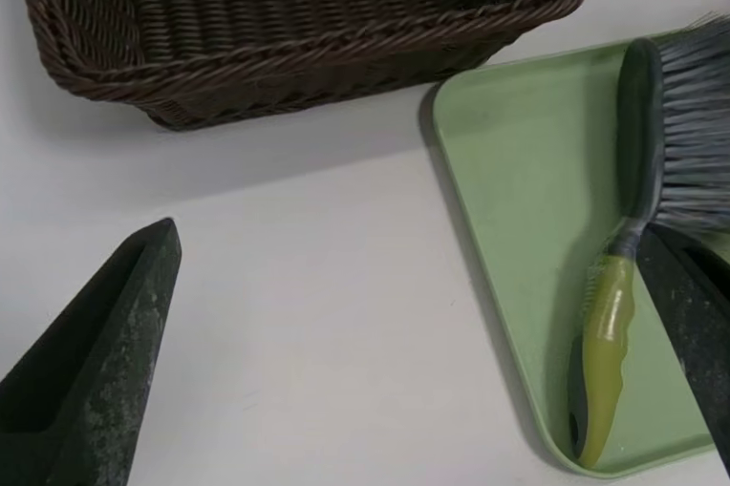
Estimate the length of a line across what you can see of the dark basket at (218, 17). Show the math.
True size: about 26.4 cm
Edge pixels: (32, 21), (546, 21)
Size in the image = 546 - 32 = 514 px
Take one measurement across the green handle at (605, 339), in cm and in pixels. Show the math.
True size: about 11.7 cm
Edge pixels: (583, 466), (620, 256)
Size in the image = sqrt((620 - 583)^2 + (466 - 256)^2) = 213 px
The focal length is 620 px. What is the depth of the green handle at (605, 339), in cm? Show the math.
Depth = focal length * true size / size in the image = 620 * 11.7 / 213 = 34.1 cm
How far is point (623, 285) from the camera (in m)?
0.34
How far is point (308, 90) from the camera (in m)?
0.38
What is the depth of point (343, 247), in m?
0.38
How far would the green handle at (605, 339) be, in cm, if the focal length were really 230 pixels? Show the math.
Depth = focal length * true size / size in the image = 230 * 11.7 / 213 = 12.6 cm
